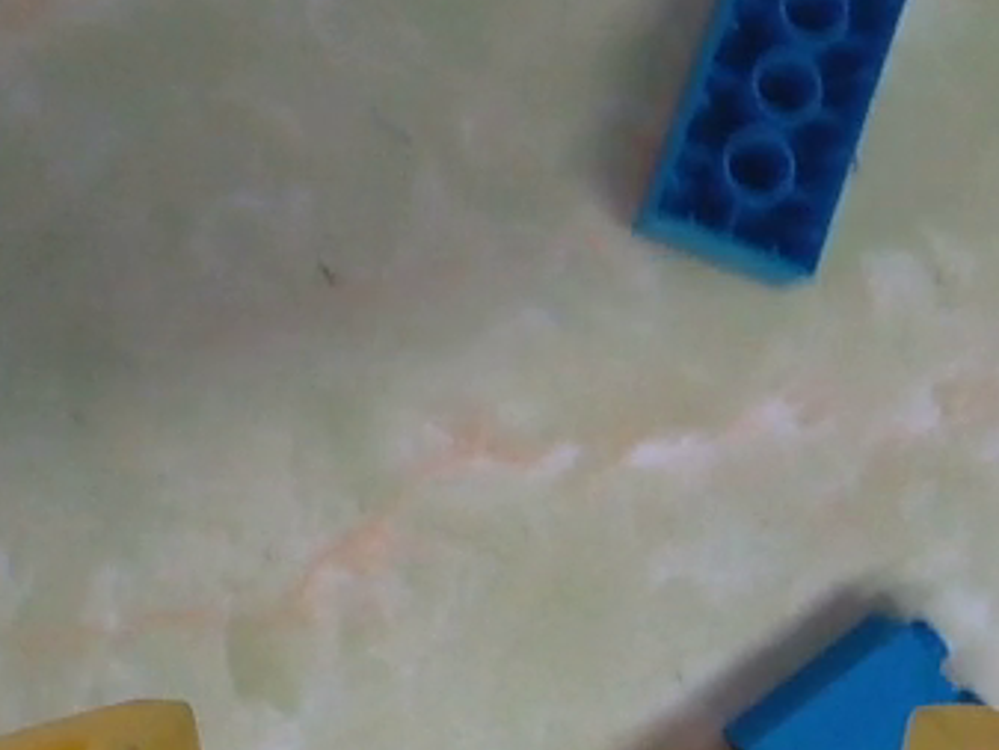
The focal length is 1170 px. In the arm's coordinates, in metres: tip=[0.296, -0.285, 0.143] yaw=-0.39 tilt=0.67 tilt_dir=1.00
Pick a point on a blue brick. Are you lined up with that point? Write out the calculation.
Blue brick: at (822, 739)
Spot straight below the gripper: (459, 581)
Gap right in the image ≈ 0.064 m
Gap up in the image ≈ -0.027 m
Image right, in the arm's axes = (cos(yaw), sin(yaw)) = (cos(-0.39), sin(-0.39)) = (0.925, -0.380)
Image up, in the arm's axes = (-sin(yaw), cos(yaw)) = (0.380, 0.925)
Move = gap right × image right + gap up × image up = 0.064 × (0.925, -0.380) + (-0.027) × (0.380, 0.925) = (0.049, -0.049) m
Goal = tip + move = (0.296, -0.285) + (0.049, -0.049) = (0.345, -0.334) m
Length of the move = √(0.049² + (-0.049)²) = 0.069 m
Lined up (within 0.02 m)? 0.069 ≥ 0.02, so no
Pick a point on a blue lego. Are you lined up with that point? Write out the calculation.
Blue lego: at (778, 102)
Spot straight below the gripper: (459, 581)
Gap right in the image ≈ 0.056 m
Gap up in the image ≈ 0.090 m
Image right, in the arm's axes = (cos(yaw), sin(yaw)) = (cos(-0.39), sin(-0.39)) = (0.925, -0.380)
Image up, in the arm's axes = (-sin(yaw), cos(yaw)) = (0.380, 0.925)
Move = gap right × image right + gap up × image up = 0.056 × (0.925, -0.380) + 0.090 × (0.380, 0.925) = (0.086, 0.062) m
Goal = tip + move = (0.296, -0.285) + (0.086, 0.062) = (0.382, -0.223) m
Length of the move = √(0.086² + 0.062²) = 0.106 m
Lined up (within 0.02 m)? 0.106 ≥ 0.02, so no
